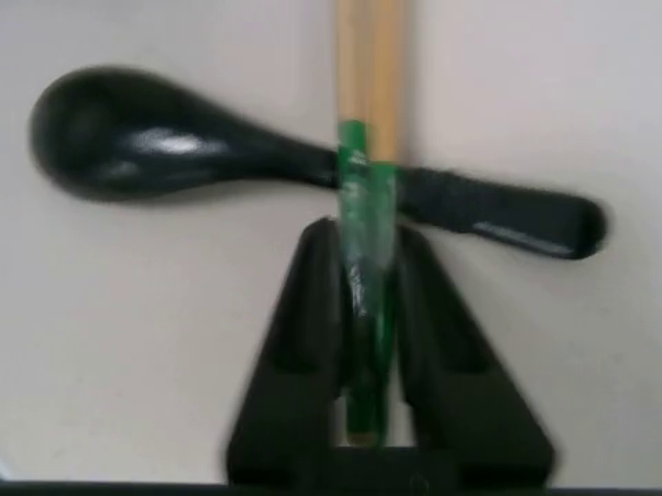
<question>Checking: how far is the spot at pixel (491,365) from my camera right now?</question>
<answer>~8.4 cm</answer>
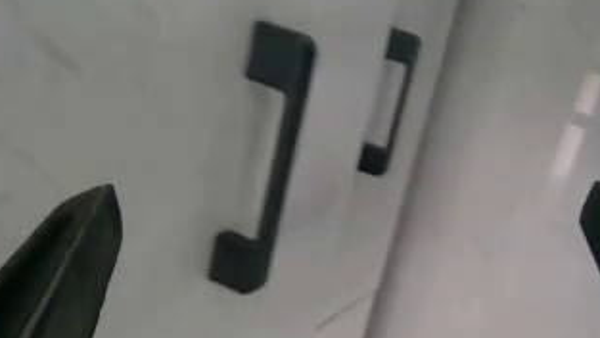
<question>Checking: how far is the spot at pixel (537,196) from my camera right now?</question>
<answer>~60.5 cm</answer>
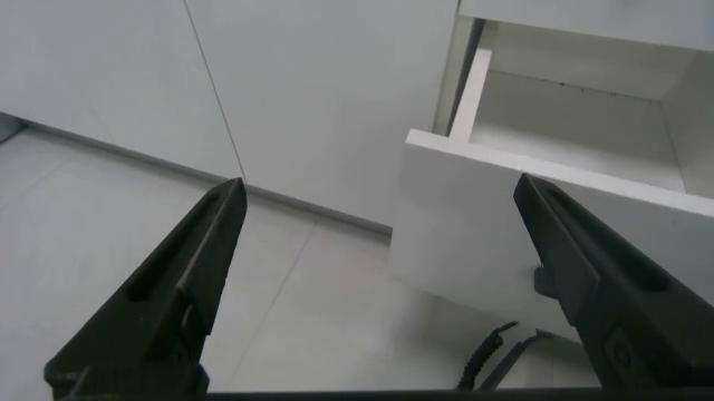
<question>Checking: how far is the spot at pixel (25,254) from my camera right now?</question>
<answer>~83.7 cm</answer>
